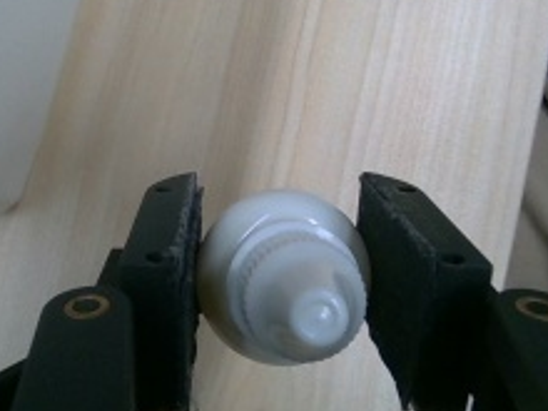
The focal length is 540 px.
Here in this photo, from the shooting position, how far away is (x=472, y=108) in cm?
18.9

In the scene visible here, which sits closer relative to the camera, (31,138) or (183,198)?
(183,198)

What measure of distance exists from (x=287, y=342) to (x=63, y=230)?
0.389ft

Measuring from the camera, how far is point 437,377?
0.267 ft

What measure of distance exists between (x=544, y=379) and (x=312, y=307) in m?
0.030

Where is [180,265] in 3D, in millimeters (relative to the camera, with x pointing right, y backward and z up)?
(-14, -79, -9)

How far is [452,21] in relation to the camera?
18.9 centimetres

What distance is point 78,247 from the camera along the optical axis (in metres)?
0.176

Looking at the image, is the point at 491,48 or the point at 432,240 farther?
the point at 491,48

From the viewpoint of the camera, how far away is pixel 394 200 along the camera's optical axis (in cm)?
9.5

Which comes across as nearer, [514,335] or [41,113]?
[514,335]

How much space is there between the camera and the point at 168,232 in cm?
8.4

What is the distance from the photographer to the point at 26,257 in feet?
0.572

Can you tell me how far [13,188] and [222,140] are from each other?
2.69 inches

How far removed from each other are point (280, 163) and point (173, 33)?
57 mm

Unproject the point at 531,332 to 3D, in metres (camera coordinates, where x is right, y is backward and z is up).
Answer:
(0.031, -0.068, -0.015)

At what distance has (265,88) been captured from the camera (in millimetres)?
182

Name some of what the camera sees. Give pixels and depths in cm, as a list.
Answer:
- small white bottle [277, 272]: 8.3 cm
